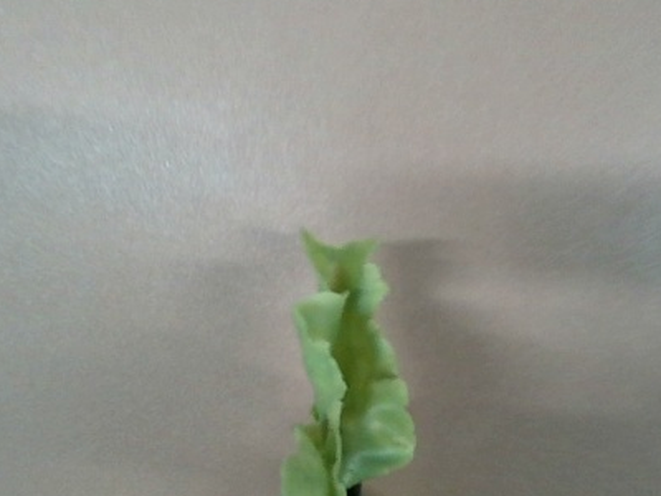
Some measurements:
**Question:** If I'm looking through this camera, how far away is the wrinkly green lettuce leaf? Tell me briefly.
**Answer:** Depth: 5.2 inches.

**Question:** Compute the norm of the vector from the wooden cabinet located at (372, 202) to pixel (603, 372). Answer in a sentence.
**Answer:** I'd need a view that shows the wooden cabinet, and this one doesn't.

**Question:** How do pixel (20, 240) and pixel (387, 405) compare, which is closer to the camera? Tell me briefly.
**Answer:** Pixel (387, 405), I think.

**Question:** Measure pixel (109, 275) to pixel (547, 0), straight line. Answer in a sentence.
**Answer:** It's about 6.3 inches.

